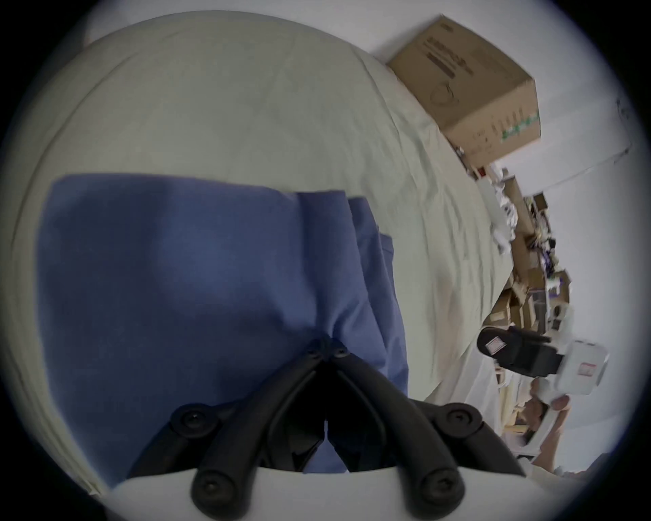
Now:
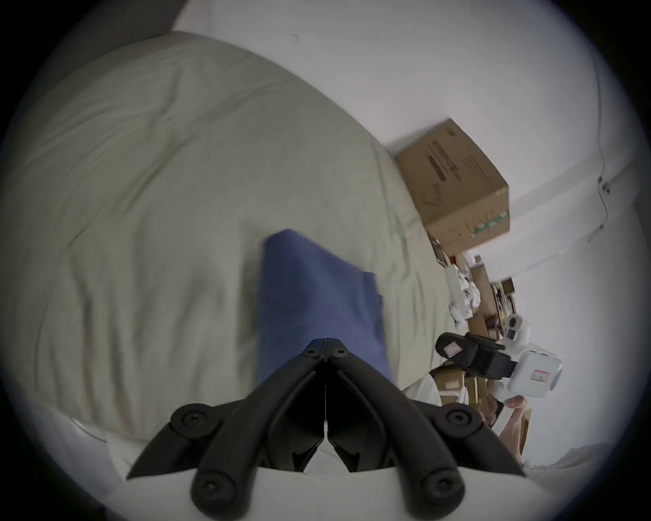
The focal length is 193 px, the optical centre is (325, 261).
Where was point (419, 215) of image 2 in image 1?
[433, 119]
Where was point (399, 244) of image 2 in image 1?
[413, 148]
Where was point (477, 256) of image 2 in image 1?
[504, 169]
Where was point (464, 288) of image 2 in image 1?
[503, 205]
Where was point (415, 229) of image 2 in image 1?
[430, 132]
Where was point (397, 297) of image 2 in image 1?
[423, 229]
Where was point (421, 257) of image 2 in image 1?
[448, 167]
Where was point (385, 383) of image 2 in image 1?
on the gripper
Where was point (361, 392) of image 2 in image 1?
on the gripper
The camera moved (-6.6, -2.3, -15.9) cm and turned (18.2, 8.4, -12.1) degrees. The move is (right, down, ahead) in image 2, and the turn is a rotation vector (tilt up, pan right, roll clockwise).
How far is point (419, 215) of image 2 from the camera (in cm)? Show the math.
Same point in image 1: (433, 119)
Lens distortion: too large to triangulate
Estimated depth: about 90.7 cm
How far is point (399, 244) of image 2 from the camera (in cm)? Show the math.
Same point in image 1: (413, 148)
Lens distortion: too large to triangulate
Estimated depth: about 52.4 cm
